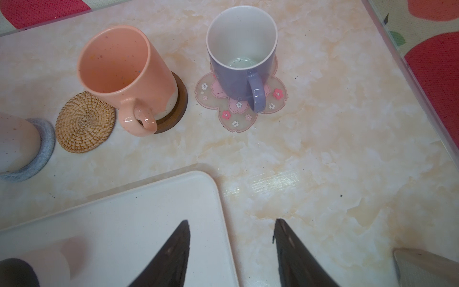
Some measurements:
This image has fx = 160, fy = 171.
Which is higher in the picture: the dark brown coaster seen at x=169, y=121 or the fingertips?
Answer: the dark brown coaster seen at x=169, y=121
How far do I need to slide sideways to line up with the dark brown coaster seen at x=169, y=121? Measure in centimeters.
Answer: left 10.0 centimeters
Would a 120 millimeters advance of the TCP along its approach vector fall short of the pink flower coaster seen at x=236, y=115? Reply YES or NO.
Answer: YES
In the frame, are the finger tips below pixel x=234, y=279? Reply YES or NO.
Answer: NO
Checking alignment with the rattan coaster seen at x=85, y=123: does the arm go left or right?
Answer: left
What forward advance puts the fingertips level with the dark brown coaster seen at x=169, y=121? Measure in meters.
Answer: 0.183 meters
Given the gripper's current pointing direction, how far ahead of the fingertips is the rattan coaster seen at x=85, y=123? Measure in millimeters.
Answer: 199 millimeters
